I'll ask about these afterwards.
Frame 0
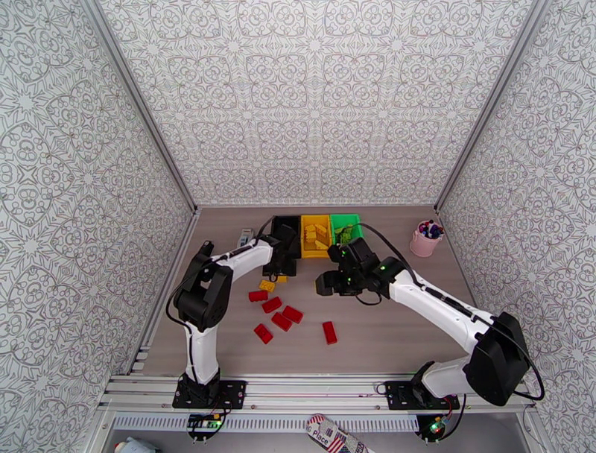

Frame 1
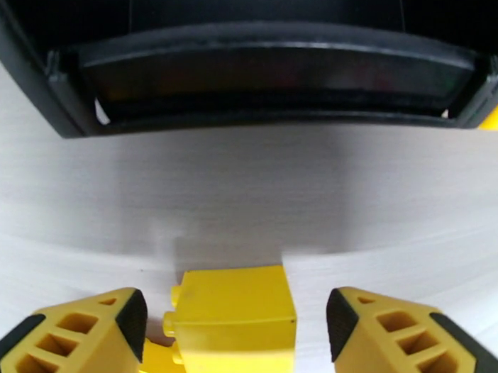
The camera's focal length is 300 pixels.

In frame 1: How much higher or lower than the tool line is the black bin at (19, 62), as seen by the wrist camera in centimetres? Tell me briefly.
Go 8.2 centimetres up.

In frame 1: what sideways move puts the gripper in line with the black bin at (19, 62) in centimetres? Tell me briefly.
About 3.9 centimetres left.

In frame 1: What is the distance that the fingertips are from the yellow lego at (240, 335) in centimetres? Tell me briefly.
That's about 1.4 centimetres.

